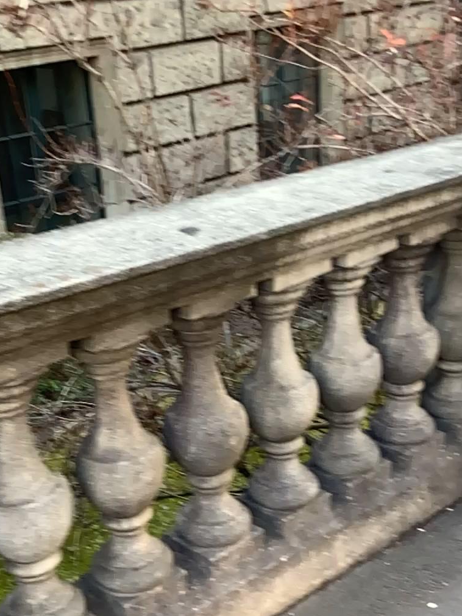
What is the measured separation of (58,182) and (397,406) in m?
1.48

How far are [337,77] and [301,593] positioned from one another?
1507 mm

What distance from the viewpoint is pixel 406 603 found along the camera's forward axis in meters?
2.49

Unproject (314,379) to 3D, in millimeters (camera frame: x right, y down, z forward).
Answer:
(225, 191, 2589)

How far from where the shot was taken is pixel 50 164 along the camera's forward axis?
3.46m

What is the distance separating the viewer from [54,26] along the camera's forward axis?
2602 millimetres

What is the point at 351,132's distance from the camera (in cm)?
302

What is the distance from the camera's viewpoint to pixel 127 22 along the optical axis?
269cm

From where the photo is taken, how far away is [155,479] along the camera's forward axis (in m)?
2.16

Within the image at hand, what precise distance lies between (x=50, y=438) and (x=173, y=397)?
300mm

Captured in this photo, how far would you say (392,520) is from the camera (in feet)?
8.93

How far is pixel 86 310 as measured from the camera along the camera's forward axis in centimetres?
181

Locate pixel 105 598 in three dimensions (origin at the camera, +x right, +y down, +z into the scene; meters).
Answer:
(-0.28, 0.64, 2.10)

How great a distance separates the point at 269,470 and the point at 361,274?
0.57 metres

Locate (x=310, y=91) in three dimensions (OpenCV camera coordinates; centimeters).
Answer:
(26, -72, 327)

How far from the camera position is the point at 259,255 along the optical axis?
6.86 ft
